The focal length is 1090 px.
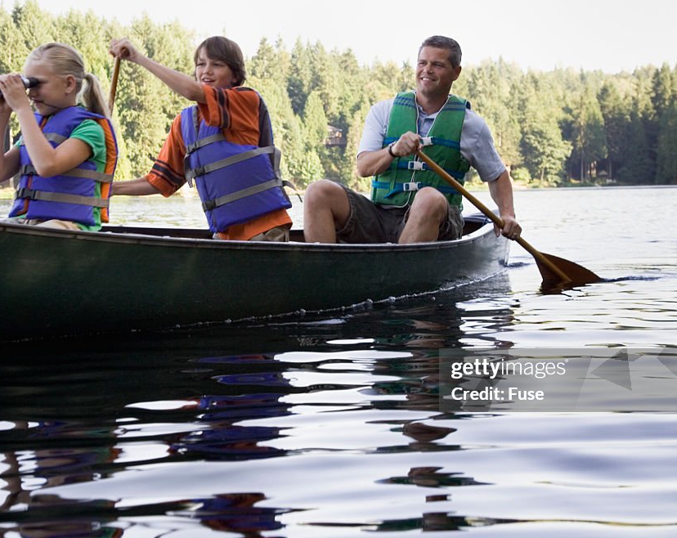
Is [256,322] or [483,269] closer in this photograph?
[256,322]

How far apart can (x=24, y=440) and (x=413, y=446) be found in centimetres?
98

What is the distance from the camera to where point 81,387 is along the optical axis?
3.59m

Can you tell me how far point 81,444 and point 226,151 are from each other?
2648 mm

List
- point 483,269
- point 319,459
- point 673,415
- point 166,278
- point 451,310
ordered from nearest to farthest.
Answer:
point 319,459 < point 673,415 < point 166,278 < point 451,310 < point 483,269

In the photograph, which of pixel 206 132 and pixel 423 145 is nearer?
pixel 206 132

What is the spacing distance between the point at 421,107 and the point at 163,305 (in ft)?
7.13

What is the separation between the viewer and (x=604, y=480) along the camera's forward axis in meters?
2.30

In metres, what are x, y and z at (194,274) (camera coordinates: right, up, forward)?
(-0.64, -0.02, 4.88)

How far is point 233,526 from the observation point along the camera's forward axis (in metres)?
1.99

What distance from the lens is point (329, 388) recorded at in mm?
3523

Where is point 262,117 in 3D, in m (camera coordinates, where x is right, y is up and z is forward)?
(-0.36, 0.73, 5.23)

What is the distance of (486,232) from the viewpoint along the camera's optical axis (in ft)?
24.4

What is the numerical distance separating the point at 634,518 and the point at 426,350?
240 cm

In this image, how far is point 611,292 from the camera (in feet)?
22.4

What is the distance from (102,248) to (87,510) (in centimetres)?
243

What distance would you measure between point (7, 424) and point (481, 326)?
107 inches

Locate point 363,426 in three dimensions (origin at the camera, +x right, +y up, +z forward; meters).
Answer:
(0.07, -0.42, 2.91)

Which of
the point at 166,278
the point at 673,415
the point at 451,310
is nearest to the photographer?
the point at 673,415

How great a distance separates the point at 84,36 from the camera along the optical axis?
64768 millimetres

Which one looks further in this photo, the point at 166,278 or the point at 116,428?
the point at 166,278

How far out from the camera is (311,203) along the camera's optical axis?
19.5 feet

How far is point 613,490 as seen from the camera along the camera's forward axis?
7.29 feet
